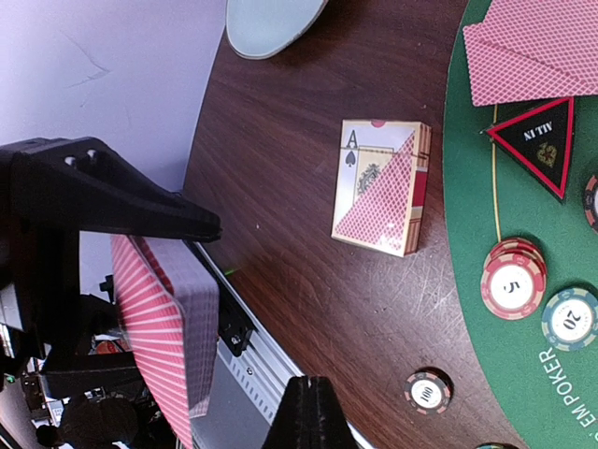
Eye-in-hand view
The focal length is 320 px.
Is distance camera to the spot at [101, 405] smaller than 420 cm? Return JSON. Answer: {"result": true}
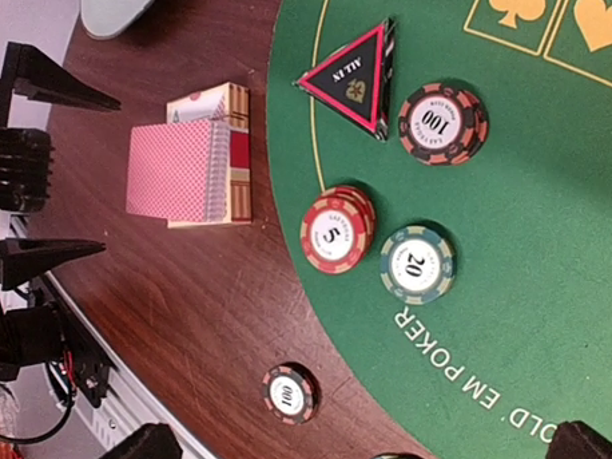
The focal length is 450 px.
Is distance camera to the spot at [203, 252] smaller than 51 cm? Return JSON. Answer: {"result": true}
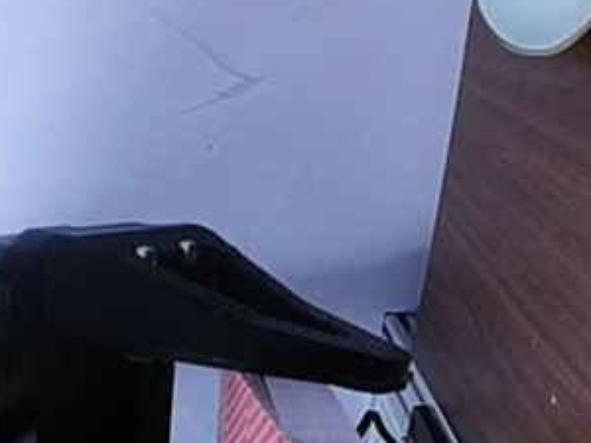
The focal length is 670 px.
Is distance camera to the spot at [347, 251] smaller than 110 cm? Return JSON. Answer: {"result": true}
